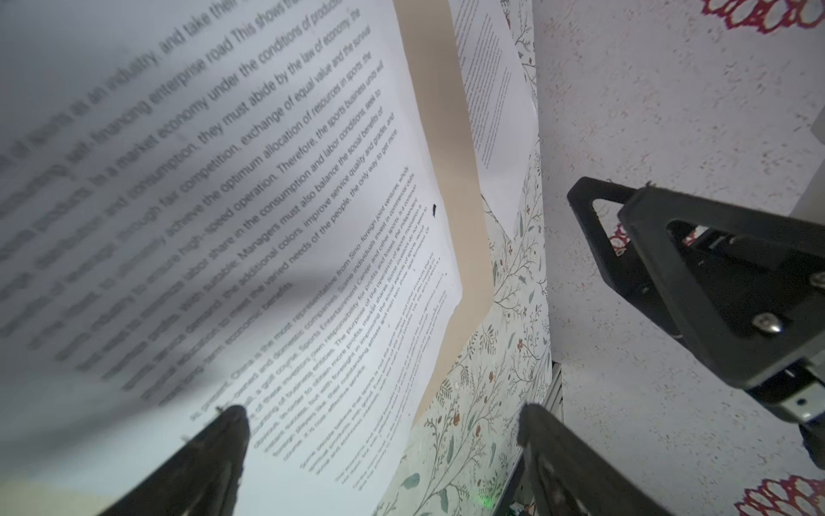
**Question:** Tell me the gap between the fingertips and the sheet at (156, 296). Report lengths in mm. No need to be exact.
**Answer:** about 94 mm

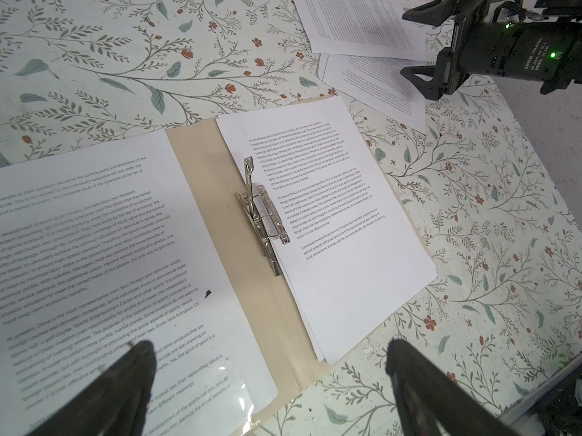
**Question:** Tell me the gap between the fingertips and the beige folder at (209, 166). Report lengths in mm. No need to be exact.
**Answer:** about 240 mm

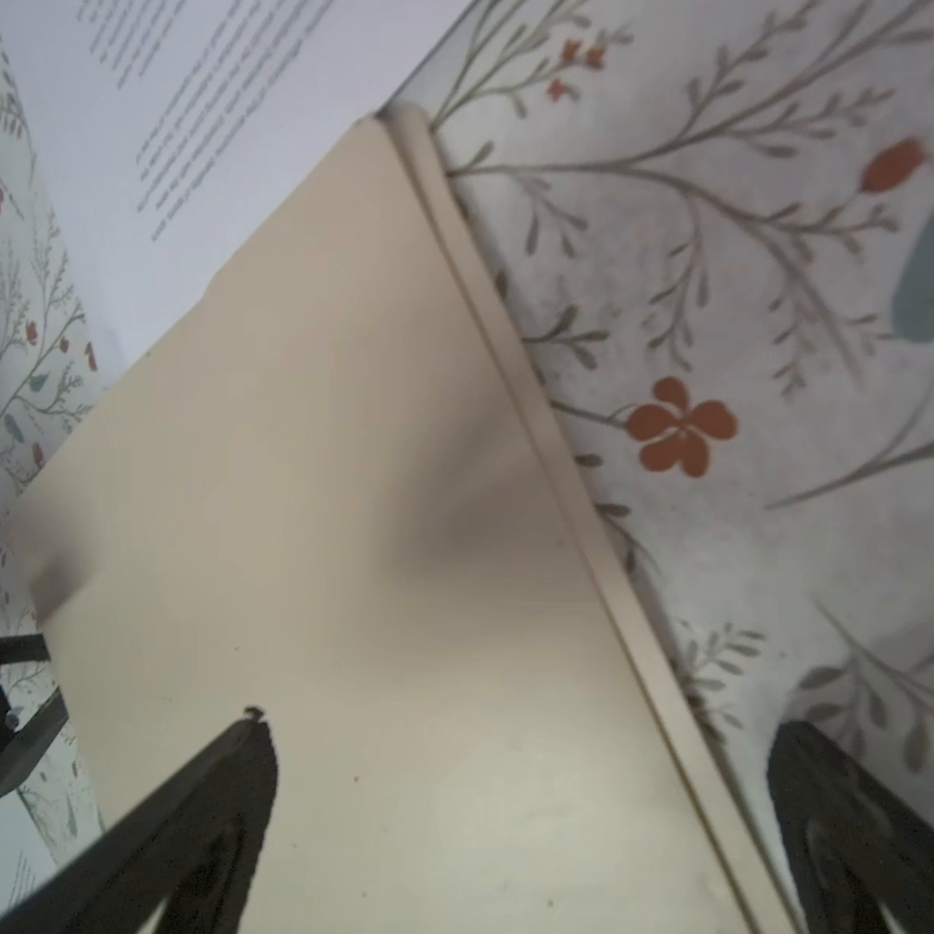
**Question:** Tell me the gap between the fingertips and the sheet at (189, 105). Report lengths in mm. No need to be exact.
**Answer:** about 191 mm

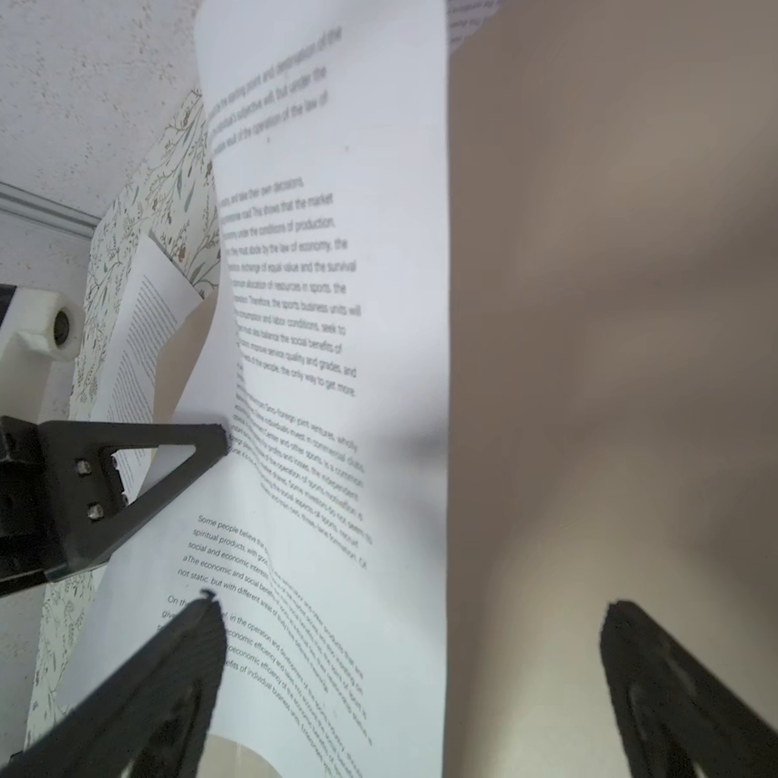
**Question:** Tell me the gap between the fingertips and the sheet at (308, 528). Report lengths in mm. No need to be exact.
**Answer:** about 83 mm

